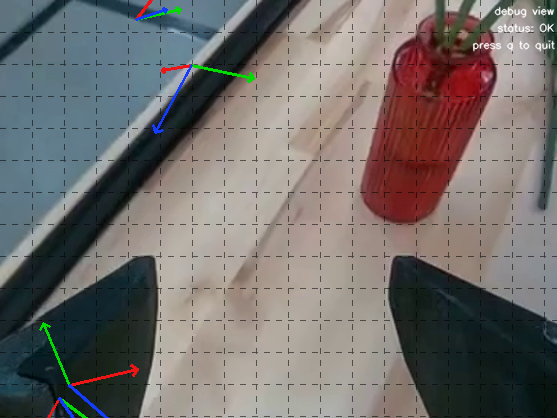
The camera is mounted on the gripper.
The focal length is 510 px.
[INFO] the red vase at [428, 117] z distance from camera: 0.276 m
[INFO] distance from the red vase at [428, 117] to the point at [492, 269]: 0.114 m
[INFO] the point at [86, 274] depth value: 0.326 m
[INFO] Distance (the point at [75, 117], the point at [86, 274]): 1.409 m
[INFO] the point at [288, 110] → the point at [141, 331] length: 0.334 m
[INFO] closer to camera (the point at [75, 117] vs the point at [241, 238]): The point at [241, 238]
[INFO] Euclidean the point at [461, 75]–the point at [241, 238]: 0.165 m
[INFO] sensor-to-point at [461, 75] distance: 0.260 m
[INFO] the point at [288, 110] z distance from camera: 0.407 m
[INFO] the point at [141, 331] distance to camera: 0.090 m
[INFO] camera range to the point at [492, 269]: 0.330 m
